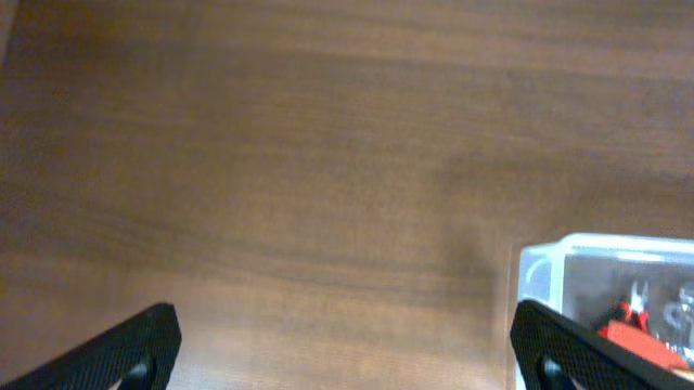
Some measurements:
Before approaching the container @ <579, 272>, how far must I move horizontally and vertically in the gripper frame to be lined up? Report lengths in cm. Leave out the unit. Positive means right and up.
(24.3, -16.1)
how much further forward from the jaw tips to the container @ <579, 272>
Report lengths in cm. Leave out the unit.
22.3
